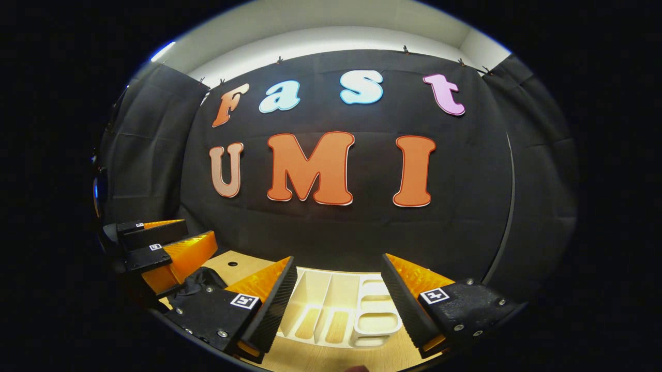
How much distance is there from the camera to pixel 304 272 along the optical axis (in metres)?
0.416

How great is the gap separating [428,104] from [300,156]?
58.3 centimetres

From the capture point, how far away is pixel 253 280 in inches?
3.66

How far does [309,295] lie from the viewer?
42.3cm

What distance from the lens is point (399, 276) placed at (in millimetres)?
98

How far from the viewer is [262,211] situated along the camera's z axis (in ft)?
2.318

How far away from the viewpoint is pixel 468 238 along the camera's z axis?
1.752 ft

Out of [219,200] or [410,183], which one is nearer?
[410,183]

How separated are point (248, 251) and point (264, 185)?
447mm

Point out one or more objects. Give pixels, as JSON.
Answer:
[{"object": "dark fabric", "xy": [199, 281]}]

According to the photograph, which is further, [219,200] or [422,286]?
[219,200]

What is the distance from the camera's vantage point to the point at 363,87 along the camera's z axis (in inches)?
21.54

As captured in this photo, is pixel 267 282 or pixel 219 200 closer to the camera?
pixel 267 282

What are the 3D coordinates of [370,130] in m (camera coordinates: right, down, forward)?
(0.140, -0.251, 0.562)

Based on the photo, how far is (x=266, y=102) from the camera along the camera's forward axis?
643 mm

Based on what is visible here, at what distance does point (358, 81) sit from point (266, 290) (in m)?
0.774

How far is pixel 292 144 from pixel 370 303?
651mm

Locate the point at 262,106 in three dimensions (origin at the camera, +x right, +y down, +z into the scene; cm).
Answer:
(-32.9, -45.9, 64.7)
